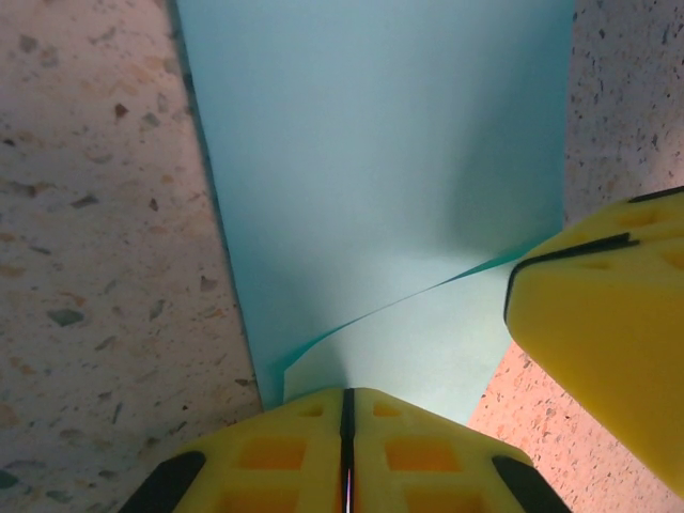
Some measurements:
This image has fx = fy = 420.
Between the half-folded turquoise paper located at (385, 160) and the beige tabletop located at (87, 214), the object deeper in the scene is the half-folded turquoise paper.
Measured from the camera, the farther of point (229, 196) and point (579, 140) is point (579, 140).
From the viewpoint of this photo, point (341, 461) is 6.9 cm away.
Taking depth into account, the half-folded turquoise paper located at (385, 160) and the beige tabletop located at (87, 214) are 5.4 cm apart.
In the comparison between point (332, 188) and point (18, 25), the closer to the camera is point (18, 25).
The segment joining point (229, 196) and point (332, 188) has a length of 2.0 cm.
